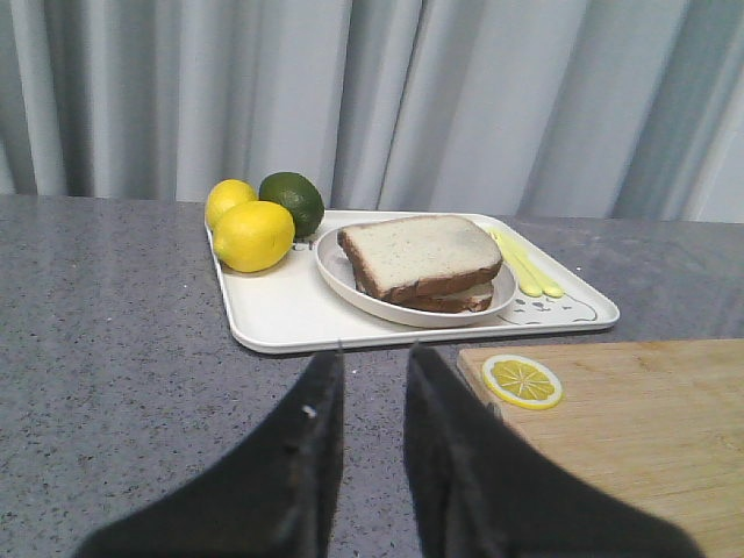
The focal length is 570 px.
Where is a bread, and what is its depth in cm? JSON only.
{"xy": [407, 258], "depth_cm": 51.2}
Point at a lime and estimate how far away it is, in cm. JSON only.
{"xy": [291, 191], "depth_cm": 59.4}
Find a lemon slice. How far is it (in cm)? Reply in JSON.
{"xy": [520, 380], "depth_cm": 42.0}
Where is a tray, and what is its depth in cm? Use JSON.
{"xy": [283, 308], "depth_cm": 48.9}
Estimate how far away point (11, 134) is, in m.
0.61
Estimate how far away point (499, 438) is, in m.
0.08
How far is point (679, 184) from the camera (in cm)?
90.8
